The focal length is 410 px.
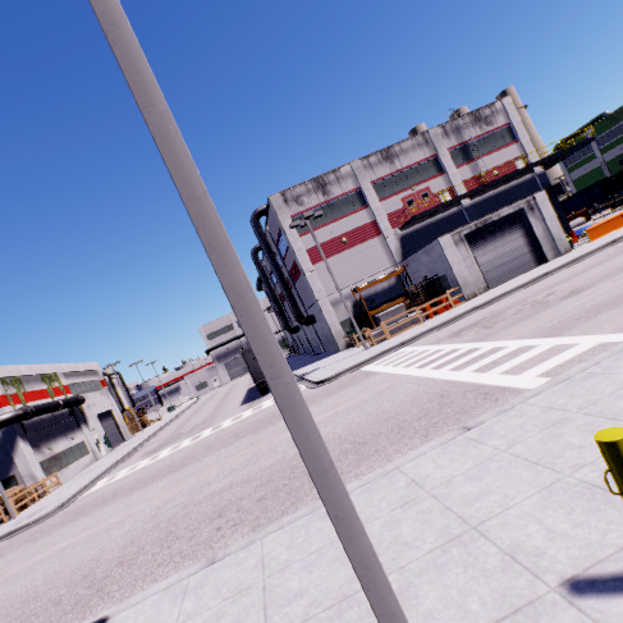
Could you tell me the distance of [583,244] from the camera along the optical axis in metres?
31.5

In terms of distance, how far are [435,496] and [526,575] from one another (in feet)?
6.52

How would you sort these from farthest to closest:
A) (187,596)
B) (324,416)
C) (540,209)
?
(540,209), (324,416), (187,596)

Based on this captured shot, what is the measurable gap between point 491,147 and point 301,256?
69.2 ft

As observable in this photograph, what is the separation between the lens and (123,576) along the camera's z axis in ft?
27.2

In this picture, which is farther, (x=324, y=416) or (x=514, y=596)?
(x=324, y=416)

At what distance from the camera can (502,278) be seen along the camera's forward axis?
99.6ft

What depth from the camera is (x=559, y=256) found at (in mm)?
30822

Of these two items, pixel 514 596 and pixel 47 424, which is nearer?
pixel 514 596

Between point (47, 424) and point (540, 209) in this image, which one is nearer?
point (540, 209)

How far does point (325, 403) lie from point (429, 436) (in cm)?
891

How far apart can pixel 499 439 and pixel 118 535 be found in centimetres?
1100

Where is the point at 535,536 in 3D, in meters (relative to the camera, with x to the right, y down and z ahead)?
(2.24, 2.27, 4.08)

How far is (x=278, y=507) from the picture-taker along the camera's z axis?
8.37 metres

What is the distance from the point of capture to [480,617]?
3404 millimetres

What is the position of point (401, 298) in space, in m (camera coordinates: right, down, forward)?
(7.48, -0.96, 35.09)

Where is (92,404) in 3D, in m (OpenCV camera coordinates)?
(-25.62, 11.00, 46.11)

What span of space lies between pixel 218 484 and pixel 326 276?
85.2ft

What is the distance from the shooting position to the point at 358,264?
3699 cm

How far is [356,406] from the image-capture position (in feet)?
46.8

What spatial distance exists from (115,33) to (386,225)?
36.1 metres

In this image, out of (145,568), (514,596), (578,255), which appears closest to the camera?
(514,596)

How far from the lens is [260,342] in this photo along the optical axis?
266 centimetres
